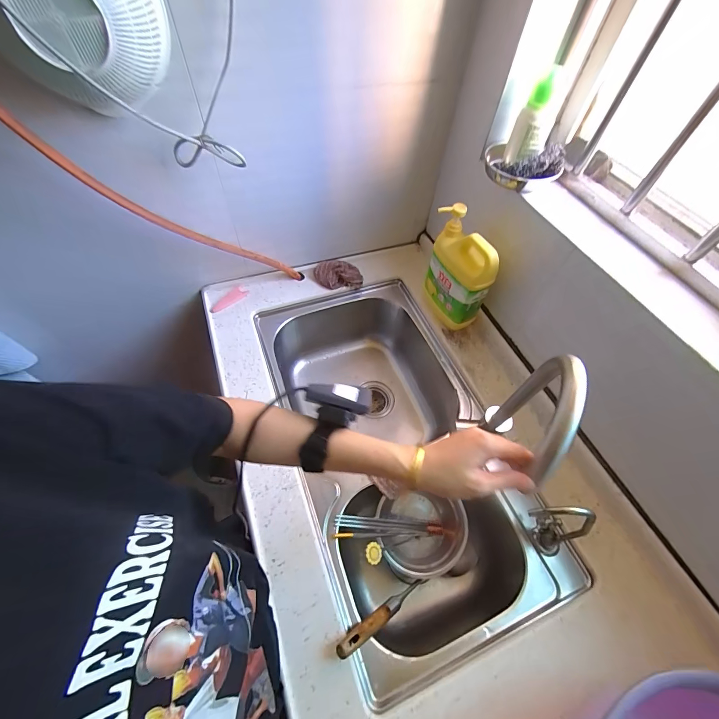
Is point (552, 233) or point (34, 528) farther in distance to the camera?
point (552, 233)

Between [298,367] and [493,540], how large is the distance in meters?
0.60

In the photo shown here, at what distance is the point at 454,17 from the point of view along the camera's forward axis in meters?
0.56

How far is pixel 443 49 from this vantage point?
602mm

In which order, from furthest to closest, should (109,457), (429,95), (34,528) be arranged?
(429,95)
(109,457)
(34,528)

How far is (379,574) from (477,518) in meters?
0.26

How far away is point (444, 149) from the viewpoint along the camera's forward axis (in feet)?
2.47

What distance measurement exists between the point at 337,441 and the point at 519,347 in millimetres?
513

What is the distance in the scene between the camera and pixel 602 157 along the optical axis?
57.9cm

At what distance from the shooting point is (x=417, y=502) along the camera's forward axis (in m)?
0.69

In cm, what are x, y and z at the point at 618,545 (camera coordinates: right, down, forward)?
(42.5, 30.5, 55.2)

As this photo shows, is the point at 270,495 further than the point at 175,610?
Yes

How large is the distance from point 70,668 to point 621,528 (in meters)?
0.71

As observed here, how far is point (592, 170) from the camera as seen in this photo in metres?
0.58

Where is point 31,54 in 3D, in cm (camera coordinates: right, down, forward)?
(-36.9, -34.4, 37.9)

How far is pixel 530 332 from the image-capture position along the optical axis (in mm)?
675

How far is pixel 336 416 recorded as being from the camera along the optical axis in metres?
0.35

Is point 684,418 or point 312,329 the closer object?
point 684,418

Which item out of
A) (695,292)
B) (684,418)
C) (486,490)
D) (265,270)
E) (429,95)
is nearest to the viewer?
(486,490)

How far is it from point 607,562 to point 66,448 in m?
0.73

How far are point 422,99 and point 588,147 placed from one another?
1.046ft

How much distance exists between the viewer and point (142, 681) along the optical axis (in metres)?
0.19

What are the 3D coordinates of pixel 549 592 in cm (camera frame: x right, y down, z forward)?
(30.2, 37.0, 53.5)
